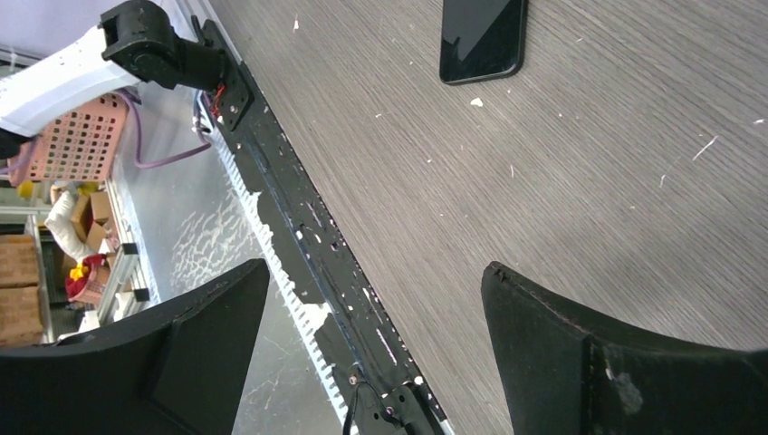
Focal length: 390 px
The phone: nearer than 6 inches to the end effector's fingertips? True or false? false
